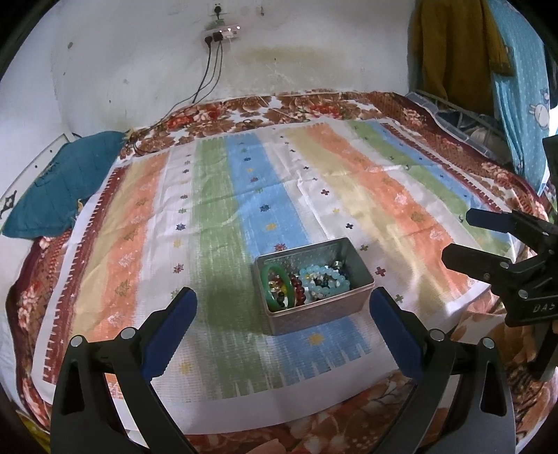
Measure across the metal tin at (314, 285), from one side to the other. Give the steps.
Real size: about 11.1 cm
Edge pixels: (305, 245), (323, 323)
Size in the image = sqrt((323 - 305)^2 + (323 - 245)^2) = 80 px
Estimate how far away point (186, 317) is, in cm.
9.6
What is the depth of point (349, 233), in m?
0.39
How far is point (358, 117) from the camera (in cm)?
86.1
